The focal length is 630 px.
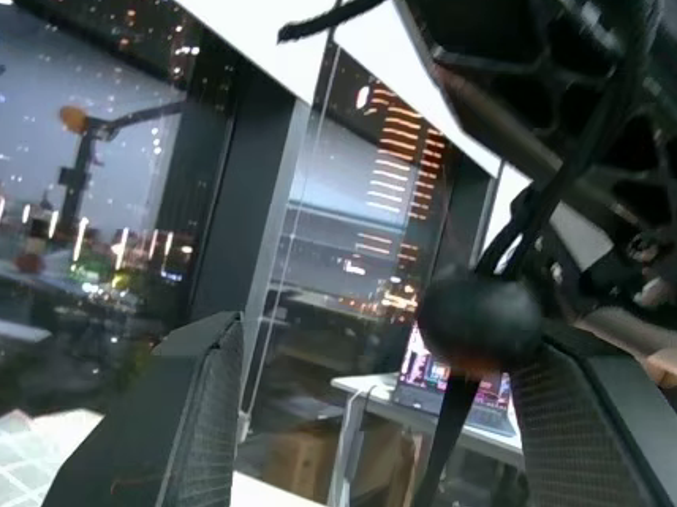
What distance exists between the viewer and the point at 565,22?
8.1 cm

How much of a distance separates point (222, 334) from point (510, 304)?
41 mm

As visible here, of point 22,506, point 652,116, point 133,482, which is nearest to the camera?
point 133,482

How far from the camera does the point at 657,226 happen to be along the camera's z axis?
0.107 m

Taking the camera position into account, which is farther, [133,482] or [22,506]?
[22,506]

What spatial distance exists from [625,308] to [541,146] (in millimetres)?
50

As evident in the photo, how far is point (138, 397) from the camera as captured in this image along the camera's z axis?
70 millimetres

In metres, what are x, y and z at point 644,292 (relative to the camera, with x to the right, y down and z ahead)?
(0.060, 0.008, 0.123)

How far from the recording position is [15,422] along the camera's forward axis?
534 mm

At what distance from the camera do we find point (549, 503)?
3.17 inches

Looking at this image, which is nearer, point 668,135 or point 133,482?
point 133,482

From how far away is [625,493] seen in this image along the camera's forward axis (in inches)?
2.54

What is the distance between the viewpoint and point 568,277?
0.132m

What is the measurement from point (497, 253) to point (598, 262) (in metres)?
0.041

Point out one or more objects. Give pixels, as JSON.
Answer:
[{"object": "dark cord", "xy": [421, 498]}]

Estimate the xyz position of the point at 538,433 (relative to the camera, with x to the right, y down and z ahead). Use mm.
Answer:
(28, 26, 89)

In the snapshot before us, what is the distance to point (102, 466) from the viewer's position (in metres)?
0.062
